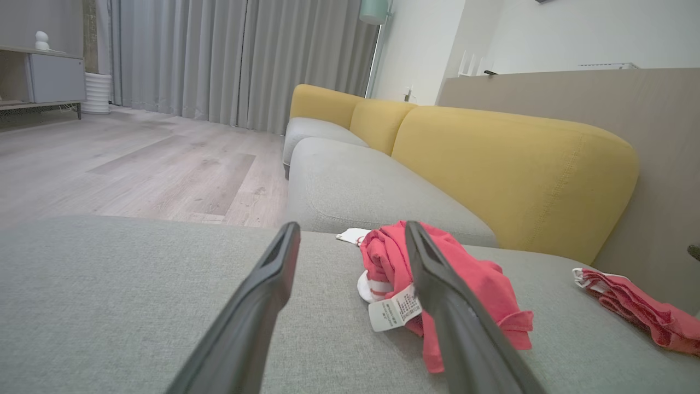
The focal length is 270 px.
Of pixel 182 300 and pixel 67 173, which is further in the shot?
pixel 67 173

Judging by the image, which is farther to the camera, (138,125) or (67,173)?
(138,125)

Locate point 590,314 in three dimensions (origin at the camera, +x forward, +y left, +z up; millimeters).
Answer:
(364, -340, -149)

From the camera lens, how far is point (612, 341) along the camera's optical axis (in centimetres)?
31.5

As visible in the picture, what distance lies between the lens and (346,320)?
0.838 ft

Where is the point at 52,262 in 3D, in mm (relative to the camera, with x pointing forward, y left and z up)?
(256, 304, -54)

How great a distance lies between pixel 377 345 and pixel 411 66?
247.0 centimetres

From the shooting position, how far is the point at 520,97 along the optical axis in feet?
3.857

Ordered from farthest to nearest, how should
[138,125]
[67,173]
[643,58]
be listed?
[138,125], [67,173], [643,58]

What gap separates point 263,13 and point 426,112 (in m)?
2.641

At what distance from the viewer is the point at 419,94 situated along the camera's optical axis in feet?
6.737

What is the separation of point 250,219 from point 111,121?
2.082m

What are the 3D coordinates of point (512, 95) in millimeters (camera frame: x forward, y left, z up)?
(1224, -758, 533)

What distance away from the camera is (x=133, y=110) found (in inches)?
110.36

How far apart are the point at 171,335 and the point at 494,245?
778mm

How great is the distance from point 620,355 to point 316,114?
8.924ft

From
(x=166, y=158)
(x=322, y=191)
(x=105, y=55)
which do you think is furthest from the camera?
(x=105, y=55)

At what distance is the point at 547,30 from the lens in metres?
1.326

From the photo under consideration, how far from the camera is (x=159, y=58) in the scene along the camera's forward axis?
2.856 m

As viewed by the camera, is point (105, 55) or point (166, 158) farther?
point (105, 55)

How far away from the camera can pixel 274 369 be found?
0.198 metres

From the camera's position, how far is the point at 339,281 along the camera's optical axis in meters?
0.311

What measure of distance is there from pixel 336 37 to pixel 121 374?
3.688m
